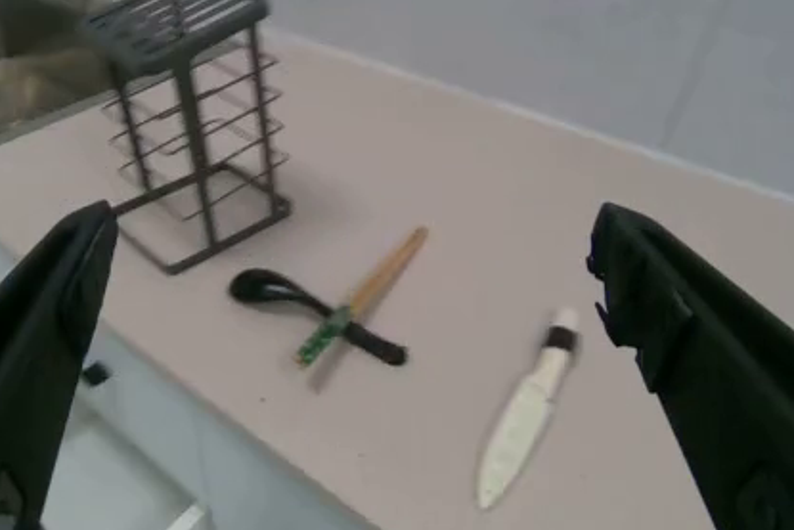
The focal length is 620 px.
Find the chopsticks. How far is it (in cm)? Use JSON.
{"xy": [364, 295], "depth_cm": 52.7}
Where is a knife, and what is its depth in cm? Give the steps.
Pixel: (527, 412)
Edge pixels: (507, 400), (548, 420)
Apparent size = √((548 − 507)² + (420 − 400)²) = 46 px
Actual size ≈ 3.1 cm
Depth = focal length × actual size ÷ apparent size = 620 × 3.1 ÷ 46 = 41.8 cm
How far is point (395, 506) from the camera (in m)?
0.396
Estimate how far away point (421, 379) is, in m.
0.477
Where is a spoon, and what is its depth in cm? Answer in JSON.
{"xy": [264, 287], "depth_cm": 52.2}
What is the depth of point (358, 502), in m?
0.397
